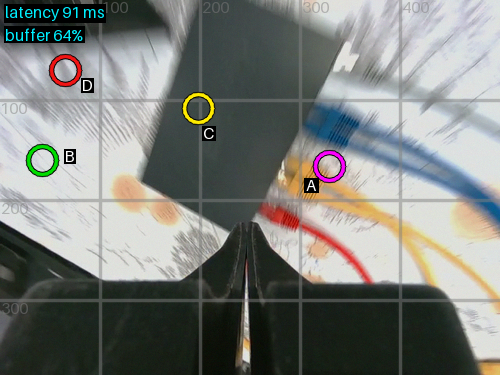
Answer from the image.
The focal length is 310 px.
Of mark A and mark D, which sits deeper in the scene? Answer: mark D
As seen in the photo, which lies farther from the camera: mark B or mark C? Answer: mark B
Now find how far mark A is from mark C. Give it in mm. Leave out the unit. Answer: 111
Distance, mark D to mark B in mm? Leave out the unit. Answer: 99
